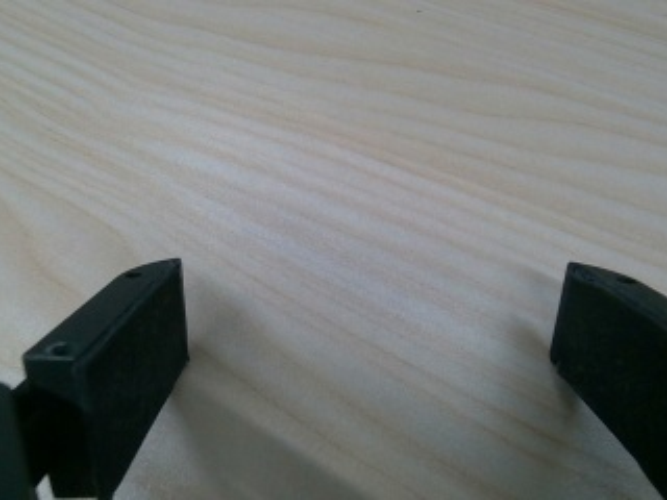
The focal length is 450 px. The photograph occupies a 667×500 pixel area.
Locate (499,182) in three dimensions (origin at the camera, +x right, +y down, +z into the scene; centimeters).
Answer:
(4.5, -1.9, 12.5)

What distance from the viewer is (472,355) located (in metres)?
0.101

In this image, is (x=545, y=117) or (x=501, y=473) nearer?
(x=501, y=473)

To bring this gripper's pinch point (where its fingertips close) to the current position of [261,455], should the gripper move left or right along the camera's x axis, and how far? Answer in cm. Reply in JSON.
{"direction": "left", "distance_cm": 2.1}

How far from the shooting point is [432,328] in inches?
4.07

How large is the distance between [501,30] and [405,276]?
0.104 metres

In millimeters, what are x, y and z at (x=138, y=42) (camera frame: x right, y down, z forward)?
(-66, -70, 151)

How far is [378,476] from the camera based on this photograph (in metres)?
0.088

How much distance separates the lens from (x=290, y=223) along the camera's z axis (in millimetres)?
117

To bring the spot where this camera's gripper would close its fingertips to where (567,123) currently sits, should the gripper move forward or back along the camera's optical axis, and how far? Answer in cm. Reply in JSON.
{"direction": "forward", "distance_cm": 2.4}

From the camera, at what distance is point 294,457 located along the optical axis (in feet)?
0.294

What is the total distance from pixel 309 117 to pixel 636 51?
114mm

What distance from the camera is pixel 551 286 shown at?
0.359ft

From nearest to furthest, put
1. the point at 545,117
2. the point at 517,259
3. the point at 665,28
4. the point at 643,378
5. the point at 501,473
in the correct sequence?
the point at 643,378 < the point at 501,473 < the point at 517,259 < the point at 545,117 < the point at 665,28

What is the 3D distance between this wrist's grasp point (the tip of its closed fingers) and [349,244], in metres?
0.010

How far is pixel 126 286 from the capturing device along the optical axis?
74 millimetres

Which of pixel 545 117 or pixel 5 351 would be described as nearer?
pixel 5 351

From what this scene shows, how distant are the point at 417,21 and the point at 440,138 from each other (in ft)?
0.179

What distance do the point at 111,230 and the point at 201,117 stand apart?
0.043 meters

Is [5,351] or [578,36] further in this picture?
[578,36]

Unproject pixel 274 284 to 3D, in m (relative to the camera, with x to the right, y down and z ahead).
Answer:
(-0.014, 0.008, 0.108)

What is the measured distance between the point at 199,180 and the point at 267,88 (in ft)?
0.130

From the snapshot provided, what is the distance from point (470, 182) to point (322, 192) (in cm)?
4.1

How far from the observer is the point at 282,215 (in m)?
0.118

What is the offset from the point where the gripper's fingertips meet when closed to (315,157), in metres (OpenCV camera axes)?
(-0.012, -0.035, 0.015)

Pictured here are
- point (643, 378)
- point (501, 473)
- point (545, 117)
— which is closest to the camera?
point (643, 378)

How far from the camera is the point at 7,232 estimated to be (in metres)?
0.114
